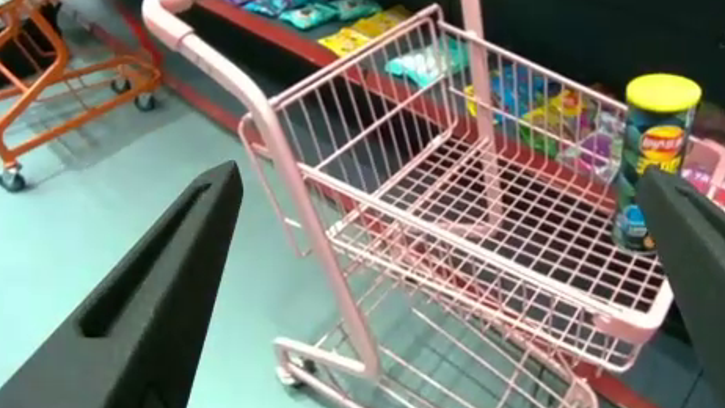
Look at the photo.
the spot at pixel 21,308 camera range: 136 cm
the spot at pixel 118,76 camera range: 204 cm
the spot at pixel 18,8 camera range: 154 cm
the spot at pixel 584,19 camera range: 98 cm
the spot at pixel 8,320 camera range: 134 cm
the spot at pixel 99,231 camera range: 153 cm
